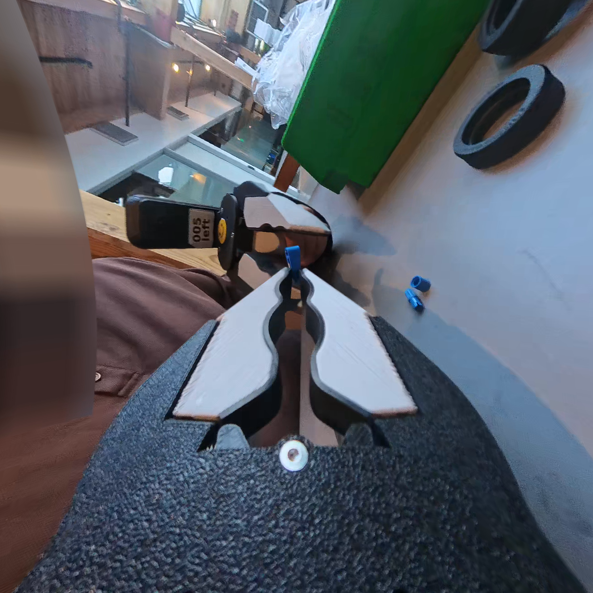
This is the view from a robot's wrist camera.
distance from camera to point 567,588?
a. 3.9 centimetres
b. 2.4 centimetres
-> a
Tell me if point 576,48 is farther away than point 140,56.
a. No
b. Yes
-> a
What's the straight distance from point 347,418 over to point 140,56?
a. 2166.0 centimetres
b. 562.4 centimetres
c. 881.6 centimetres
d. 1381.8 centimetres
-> b
